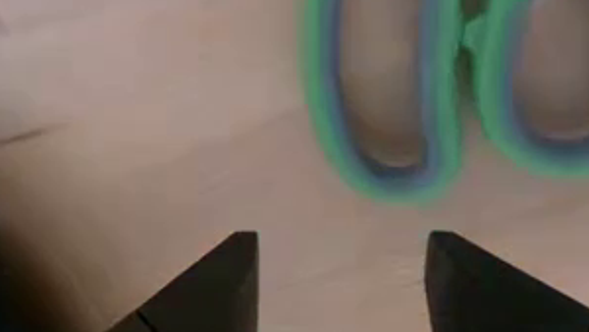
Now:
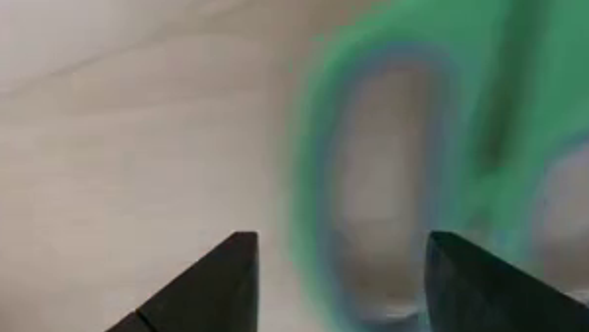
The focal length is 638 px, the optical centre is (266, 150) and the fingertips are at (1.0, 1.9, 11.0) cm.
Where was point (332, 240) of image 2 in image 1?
[342, 94]
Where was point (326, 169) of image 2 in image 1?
[337, 29]
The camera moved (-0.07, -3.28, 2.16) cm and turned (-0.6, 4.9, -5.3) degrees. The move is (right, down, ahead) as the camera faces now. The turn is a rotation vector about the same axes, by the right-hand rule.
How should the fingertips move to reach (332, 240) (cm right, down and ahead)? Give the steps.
Same point in image 1: (342, 94)
Lens distortion: small
Corrected for the turn = (342, 94) rotated by (0.6, -4.9, 5.3) degrees = (292, 92)
Parallax in y = 92 - 240 = -148 px
Pixels from centre = 92 - 150 = -58 px
Depth = (focal length · move down - pixels from centre · move ahead) / parallax = (638 · (-3.28) - (-58) · 2.16) / (-148) = (-2092.64 - (-125.28)) / (-148) = -1967.36 / (-148) = 13.3 cm
Right of the camera = (x - centre x) · depth / focal length = (332 - 266) · 13.3 / 638 = 1.4 cm
Down from the camera = (y - centre y) · depth / focal length = (240 - 150) · 13.3 / 638 = 1.9 cm
Offset = (right, down, depth) - fingertips = (1.4, 1.9, 13.3) - (1.0, 1.9, 11.0) = (0.4, 0.0, 2.3) cm
Between the fingers? no
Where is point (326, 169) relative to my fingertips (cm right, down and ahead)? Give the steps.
Same point in image 1: (337, 29)
Lens distortion: small
Corrected for the turn = (337, 29) rotated by (0.6, -4.9, 5.3) degrees = (293, 27)
Parallax in y = 27 - 169 = -142 px
Pixels from centre = 27 - 150 = -123 px
Depth = (focal length · move down - pixels from centre · move ahead) / parallax = (638 · (-3.28) - (-123) · 2.16) / (-142) = (-2092.64 - (-265.68)) / (-142) = -1826.96 / (-142) = 12.9 cm
Right of the camera = (x - centre x) · depth / focal length = (326 - 266) · 12.9 / 638 = 1.2 cm
Down from the camera = (y - centre y) · depth / focal length = (169 - 150) · 12.9 / 638 = 0.4 cm
Offset = (right, down, depth) - fingertips = (1.2, 0.4, 12.9) - (1.0, 1.9, 11.0) = (0.2, -1.5, 1.9) cm
Between the fingers? no
